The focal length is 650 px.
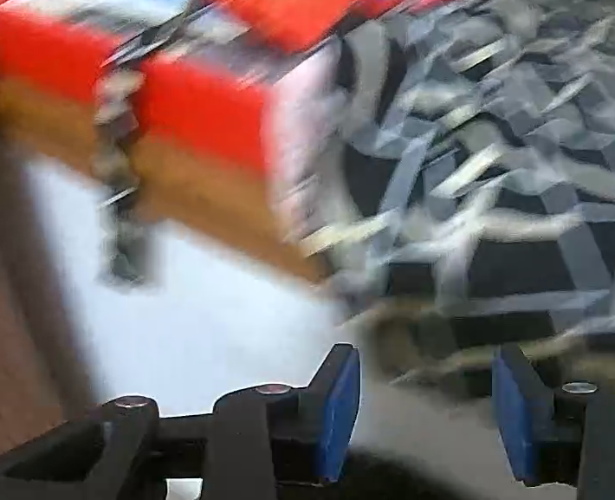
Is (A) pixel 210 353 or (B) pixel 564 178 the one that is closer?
(B) pixel 564 178

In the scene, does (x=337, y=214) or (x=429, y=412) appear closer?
(x=337, y=214)

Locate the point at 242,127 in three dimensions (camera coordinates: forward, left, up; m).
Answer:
(0.357, 0.038, 0.067)

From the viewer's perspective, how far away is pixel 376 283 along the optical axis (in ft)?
1.05

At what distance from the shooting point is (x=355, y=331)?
1.070 ft

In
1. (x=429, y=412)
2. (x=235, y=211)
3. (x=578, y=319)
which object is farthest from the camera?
(x=429, y=412)

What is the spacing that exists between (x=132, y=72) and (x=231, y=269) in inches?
6.33

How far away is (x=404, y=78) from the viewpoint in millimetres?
357

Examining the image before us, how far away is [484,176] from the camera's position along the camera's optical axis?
1.226ft

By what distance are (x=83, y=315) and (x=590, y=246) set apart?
20.42 inches

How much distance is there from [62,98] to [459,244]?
11.35 inches

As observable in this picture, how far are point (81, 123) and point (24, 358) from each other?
25.9 cm

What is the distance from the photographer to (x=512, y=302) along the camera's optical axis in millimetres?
313

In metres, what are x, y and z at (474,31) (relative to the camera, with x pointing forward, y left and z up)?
(0.440, -0.118, 0.159)

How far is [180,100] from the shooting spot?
37.0 centimetres

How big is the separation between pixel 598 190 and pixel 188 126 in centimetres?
25.8

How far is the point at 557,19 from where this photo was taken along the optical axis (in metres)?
0.58

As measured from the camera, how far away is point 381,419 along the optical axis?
50.2cm

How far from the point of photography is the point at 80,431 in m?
0.09

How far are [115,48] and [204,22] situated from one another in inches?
2.47

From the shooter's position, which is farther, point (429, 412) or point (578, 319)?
point (429, 412)

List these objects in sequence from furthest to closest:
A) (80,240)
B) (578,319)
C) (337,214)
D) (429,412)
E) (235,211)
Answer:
(80,240), (429,412), (235,211), (337,214), (578,319)

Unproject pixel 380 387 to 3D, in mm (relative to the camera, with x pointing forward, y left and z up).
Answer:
(473, -52, -103)
